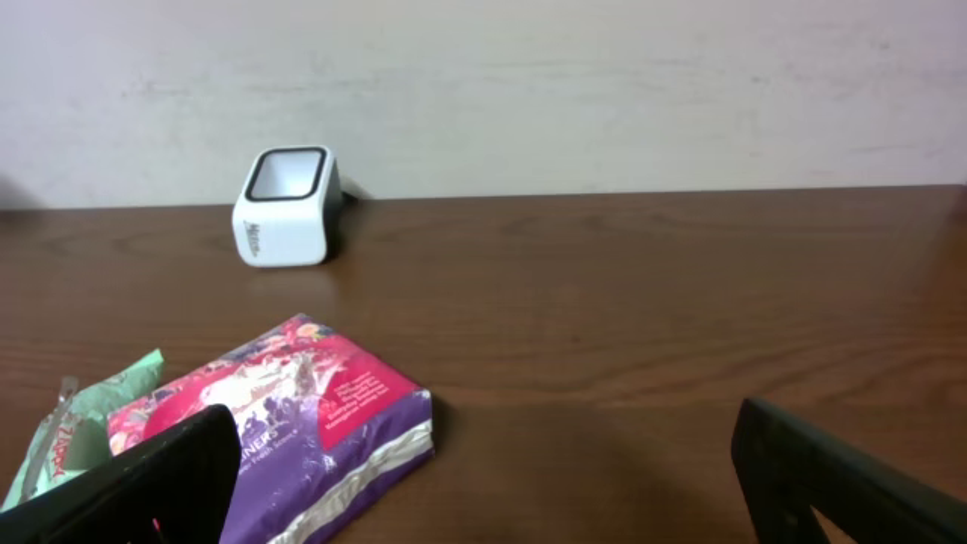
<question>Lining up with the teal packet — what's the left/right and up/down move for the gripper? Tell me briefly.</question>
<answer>About 20.9 cm to the left and 11.5 cm down.</answer>
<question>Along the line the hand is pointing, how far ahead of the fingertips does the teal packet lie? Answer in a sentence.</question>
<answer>I'd say 11.3 cm.</answer>
